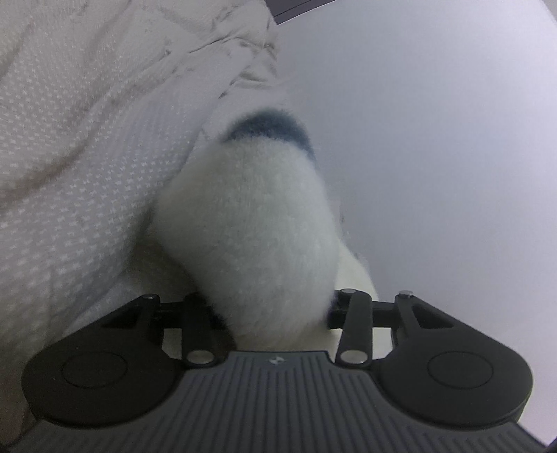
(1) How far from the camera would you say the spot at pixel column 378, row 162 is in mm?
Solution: 1190 mm
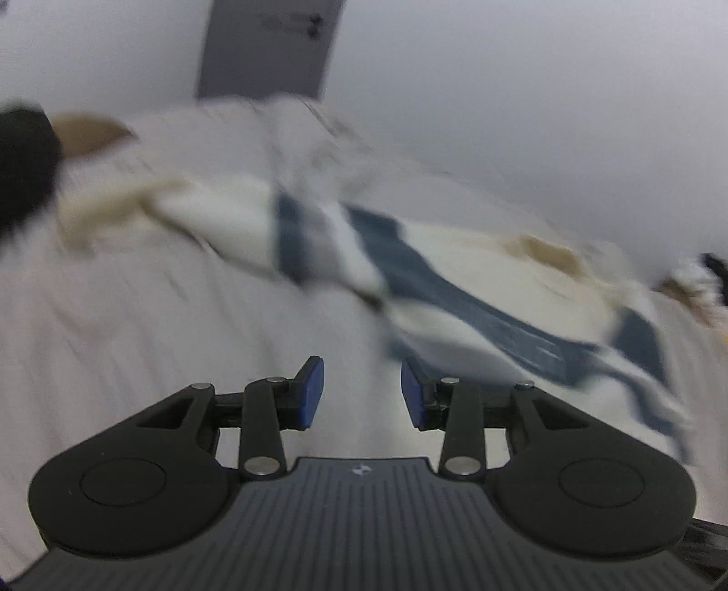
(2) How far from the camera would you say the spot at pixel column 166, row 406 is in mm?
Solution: 81 mm
